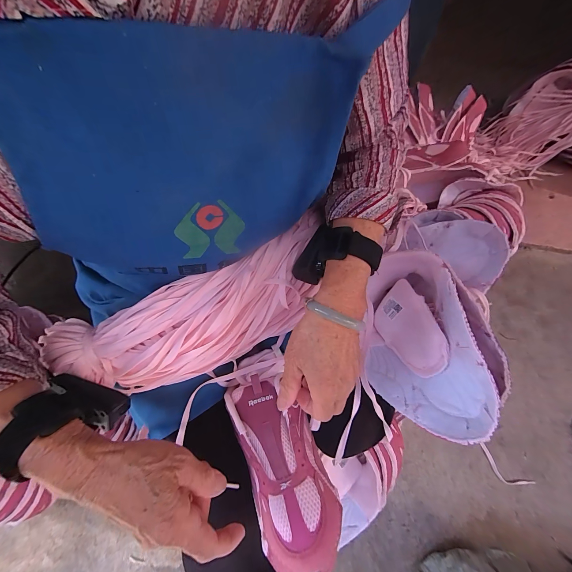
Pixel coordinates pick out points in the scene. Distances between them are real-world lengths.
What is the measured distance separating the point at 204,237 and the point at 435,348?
27.5cm

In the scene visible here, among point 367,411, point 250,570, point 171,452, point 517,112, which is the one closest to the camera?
point 171,452

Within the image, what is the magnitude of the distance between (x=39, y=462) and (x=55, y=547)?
63.2cm

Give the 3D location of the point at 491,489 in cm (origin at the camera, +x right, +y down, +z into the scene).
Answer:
(47.0, 46.6, 60.5)

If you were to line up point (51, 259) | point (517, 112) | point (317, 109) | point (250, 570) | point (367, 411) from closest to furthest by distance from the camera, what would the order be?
1. point (317, 109)
2. point (367, 411)
3. point (250, 570)
4. point (51, 259)
5. point (517, 112)

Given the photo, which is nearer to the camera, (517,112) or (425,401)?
(425,401)

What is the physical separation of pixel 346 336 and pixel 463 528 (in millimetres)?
676

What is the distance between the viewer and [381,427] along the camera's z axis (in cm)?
34.7

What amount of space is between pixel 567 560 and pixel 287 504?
29.72 inches

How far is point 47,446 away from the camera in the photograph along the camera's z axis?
0.189 meters

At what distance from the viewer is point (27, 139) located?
0.503 ft

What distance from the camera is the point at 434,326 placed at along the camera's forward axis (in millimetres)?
297

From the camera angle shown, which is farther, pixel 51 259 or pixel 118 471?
pixel 51 259

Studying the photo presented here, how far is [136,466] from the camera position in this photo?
0.203 m

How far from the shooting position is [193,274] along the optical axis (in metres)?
0.301

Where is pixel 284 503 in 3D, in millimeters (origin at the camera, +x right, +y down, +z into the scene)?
(-1, 226, 274)

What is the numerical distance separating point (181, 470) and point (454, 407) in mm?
264

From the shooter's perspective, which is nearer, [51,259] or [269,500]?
[269,500]

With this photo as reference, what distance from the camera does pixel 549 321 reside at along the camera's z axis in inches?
29.92

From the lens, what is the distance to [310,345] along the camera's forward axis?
0.804 ft

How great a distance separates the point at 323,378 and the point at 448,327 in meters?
0.156

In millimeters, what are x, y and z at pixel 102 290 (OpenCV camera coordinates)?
(-243, 6, 350)

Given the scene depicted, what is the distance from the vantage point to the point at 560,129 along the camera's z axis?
0.896 m
